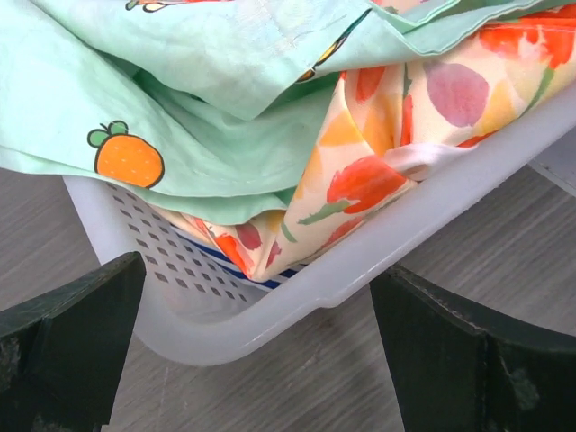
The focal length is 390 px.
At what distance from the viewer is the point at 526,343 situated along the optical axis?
69 millimetres

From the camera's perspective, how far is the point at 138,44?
7.52 inches

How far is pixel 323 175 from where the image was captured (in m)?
0.14

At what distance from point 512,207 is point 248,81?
0.588 feet

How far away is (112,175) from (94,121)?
0.108ft

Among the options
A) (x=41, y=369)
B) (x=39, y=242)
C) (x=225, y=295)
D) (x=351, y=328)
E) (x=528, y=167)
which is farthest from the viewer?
(x=39, y=242)

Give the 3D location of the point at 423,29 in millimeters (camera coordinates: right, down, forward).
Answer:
(48, -66, 141)

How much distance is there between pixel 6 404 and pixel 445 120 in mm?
142

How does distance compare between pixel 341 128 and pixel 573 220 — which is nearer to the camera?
pixel 341 128

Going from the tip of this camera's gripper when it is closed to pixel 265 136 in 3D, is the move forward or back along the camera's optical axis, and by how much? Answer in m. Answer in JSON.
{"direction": "forward", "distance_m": 0.054}

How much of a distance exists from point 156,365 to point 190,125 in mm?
149

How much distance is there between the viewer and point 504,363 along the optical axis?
0.233 feet

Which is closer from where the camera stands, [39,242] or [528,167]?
[528,167]

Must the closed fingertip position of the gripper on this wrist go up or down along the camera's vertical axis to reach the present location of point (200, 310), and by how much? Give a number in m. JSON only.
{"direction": "down", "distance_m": 0.019}

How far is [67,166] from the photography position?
182mm

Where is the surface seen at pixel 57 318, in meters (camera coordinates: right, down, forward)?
(-0.053, 0.023, 0.085)

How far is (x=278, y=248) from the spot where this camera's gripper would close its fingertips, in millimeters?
16

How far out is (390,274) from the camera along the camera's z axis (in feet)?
0.43

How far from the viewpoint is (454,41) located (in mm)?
135

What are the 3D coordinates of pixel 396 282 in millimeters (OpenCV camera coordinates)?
(34, 21, 125)

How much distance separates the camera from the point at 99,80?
0.655 ft

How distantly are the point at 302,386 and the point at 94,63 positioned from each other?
21.1 centimetres

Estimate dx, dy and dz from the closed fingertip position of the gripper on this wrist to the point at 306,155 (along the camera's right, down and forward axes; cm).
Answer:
(2.1, -4.9, 4.1)

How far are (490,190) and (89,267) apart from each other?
10.54 inches

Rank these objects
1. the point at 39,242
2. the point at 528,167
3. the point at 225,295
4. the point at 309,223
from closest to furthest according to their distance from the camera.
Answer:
1. the point at 309,223
2. the point at 225,295
3. the point at 528,167
4. the point at 39,242

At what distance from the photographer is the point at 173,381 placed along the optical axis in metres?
0.23

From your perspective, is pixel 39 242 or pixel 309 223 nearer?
pixel 309 223
